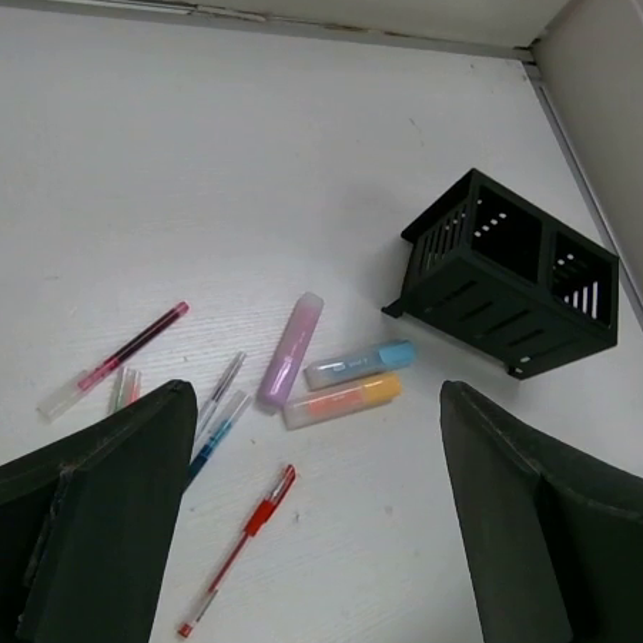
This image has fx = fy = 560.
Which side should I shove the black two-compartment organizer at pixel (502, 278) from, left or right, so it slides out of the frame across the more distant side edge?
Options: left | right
right
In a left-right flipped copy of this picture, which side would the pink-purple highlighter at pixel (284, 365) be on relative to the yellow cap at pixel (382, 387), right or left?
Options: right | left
right
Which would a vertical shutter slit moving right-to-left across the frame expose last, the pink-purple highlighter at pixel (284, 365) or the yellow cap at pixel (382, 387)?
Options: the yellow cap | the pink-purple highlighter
the pink-purple highlighter
